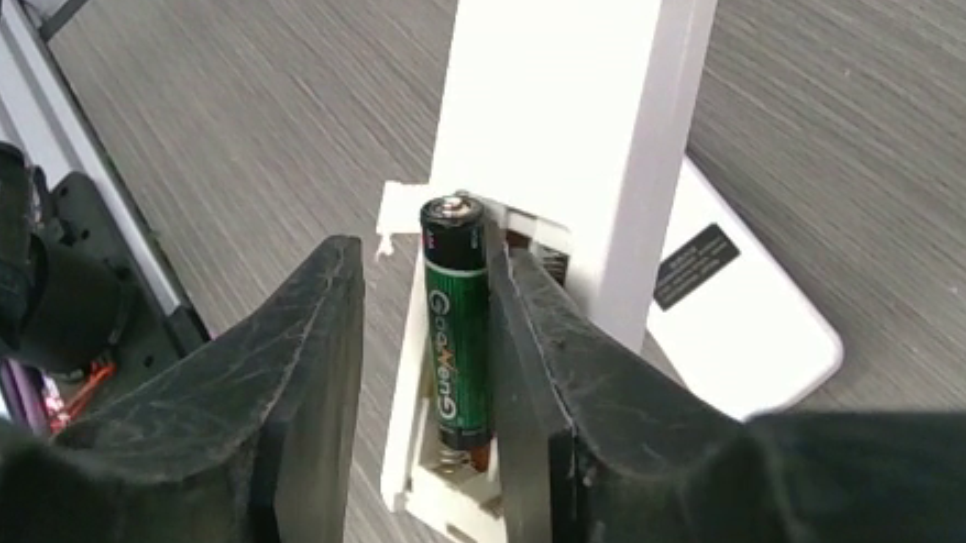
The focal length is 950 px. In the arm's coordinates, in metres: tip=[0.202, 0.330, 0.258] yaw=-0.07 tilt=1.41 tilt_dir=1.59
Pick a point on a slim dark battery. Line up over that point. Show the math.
Slim dark battery: pixel (454, 212)
Spot straight below the gripper: (423, 266)
Error right in the image ≈ 0.006 m
Error up in the image ≈ 0.007 m
Image right, in the arm's axes = (cos(yaw), sin(yaw)) = (cos(-0.07), sin(-0.07)) = (0.998, -0.070)
Image up, in the arm's axes = (-sin(yaw), cos(yaw)) = (0.070, 0.998)
Move = error right × image right + error up × image up = 0.006 × (0.998, -0.070) + 0.007 × (0.070, 0.998) = (0.006, 0.007) m
New position = tip + move = (0.202, 0.330) + (0.006, 0.007) = (0.208, 0.337) m
Distance to move = √(0.006² + 0.007²) = 0.009 m
Lined up already (within 0.02 m)? 0.009 < 0.02, so yes
